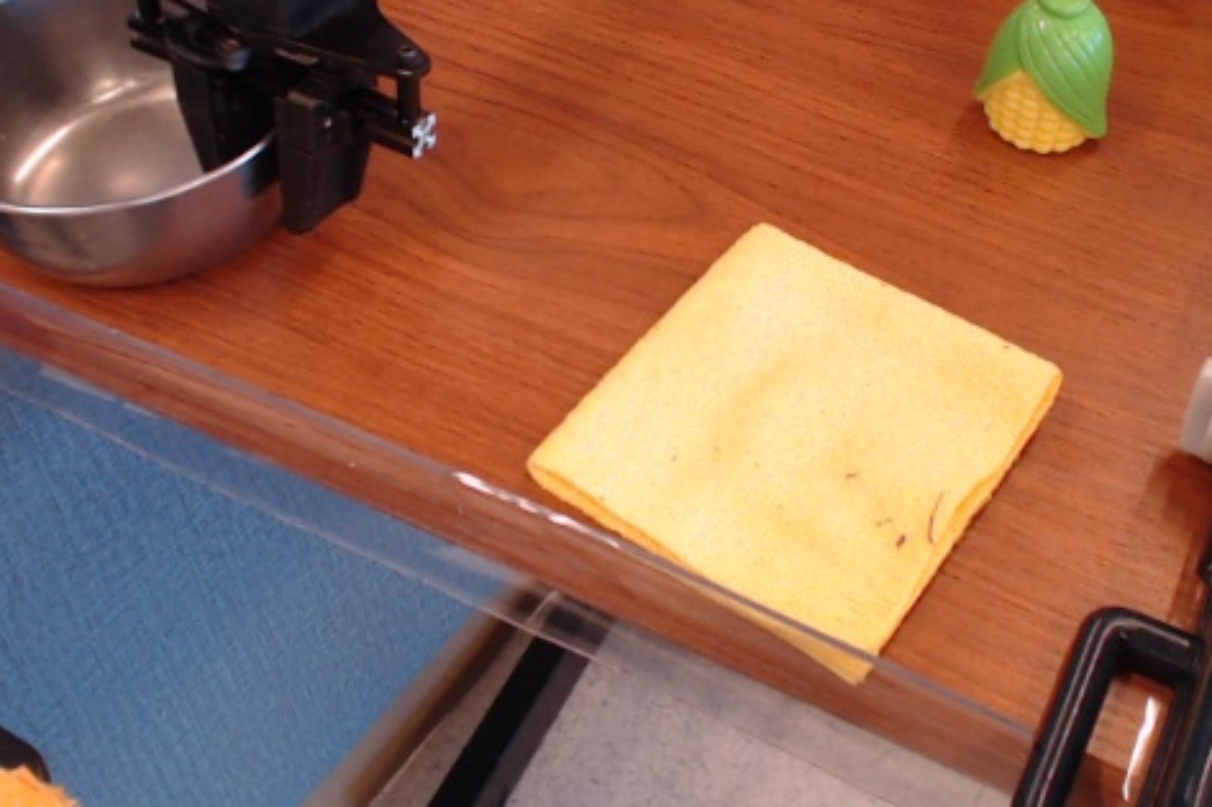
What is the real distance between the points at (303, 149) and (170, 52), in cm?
4.9
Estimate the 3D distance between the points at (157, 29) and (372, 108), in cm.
7.5
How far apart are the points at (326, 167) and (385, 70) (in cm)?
4.0
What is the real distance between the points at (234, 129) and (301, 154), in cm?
3.6
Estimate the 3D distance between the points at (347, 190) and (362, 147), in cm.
1.7
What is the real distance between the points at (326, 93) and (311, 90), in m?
0.004
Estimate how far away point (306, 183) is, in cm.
43.9
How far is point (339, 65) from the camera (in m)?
0.431
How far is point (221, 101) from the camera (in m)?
0.447
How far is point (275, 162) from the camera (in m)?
0.481
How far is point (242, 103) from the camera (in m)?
0.461
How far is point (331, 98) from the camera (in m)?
0.426
